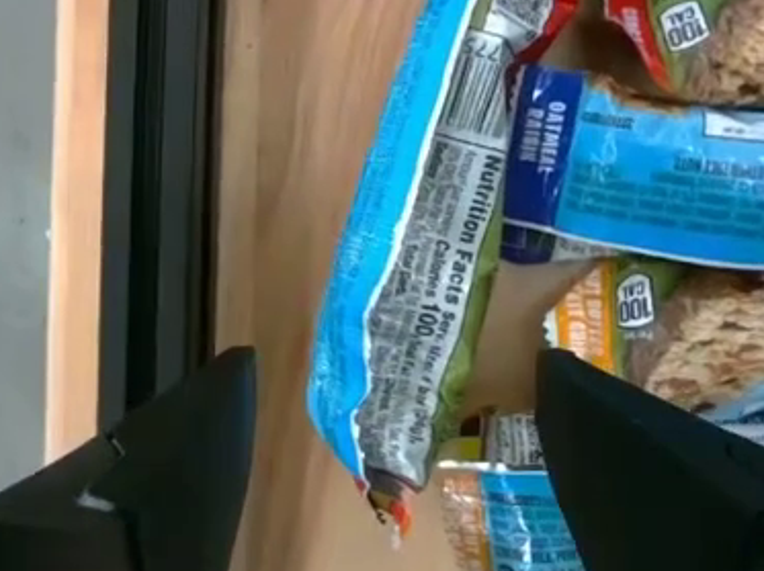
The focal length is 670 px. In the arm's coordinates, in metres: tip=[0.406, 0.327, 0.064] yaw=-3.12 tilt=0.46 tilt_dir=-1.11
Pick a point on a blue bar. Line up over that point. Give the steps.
Blue bar: at (425, 236)
Going straight down, the gripper lands at: (407, 366)
Error right in the image ~ 0.005 m
Error up in the image ~ 0.025 m
Image right, in the arm's axes = (cos(yaw), sin(yaw)) = (cos(-3.12), sin(-3.12)) = (-1.000, -0.022)
Image up, in the arm's axes = (-sin(yaw), cos(yaw)) = (0.022, -1.000)
Move = error right * image right + error up * image up = 0.005 * (-1.000, -0.022) + 0.025 * (0.022, -1.000) = (-0.004, -0.025) m
New position = tip + move = (0.406, 0.327) + (-0.004, -0.025) = (0.402, 0.302) m
Length of the move = sqrt((-0.004)**2 + (-0.025)**2) = 0.025 m
Lined up already (within 0.02 m)? 0.025 >= 0.02, so no
